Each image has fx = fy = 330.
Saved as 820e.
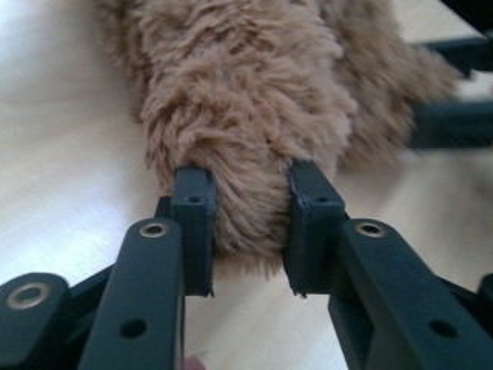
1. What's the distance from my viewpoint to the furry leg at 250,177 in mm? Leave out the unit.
94
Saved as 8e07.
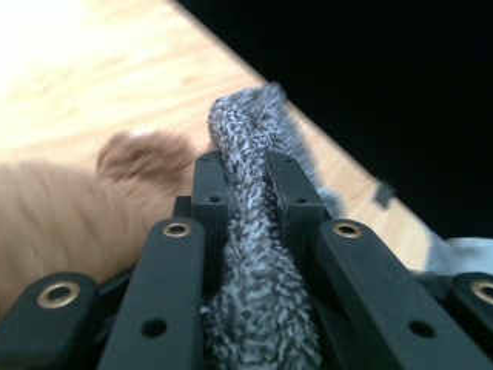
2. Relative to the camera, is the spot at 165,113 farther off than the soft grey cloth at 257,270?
yes
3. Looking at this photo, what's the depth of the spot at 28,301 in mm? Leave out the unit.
56
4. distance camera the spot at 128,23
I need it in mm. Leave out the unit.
389
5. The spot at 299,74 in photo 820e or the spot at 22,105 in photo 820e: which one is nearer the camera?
spot at 299,74 in photo 820e
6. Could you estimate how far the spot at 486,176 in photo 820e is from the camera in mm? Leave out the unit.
258
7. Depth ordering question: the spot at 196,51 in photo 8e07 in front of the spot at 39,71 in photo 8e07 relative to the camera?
no
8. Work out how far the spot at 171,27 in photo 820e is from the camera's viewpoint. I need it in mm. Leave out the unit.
121
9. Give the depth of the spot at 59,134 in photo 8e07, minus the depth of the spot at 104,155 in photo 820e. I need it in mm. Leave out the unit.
94
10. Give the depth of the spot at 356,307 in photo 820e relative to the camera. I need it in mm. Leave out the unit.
79
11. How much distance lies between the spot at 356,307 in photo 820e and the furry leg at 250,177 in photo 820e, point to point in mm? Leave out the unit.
42
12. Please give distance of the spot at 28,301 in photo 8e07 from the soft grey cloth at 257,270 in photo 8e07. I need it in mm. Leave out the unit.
47
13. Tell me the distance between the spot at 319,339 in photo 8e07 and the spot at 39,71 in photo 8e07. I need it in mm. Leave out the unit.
318
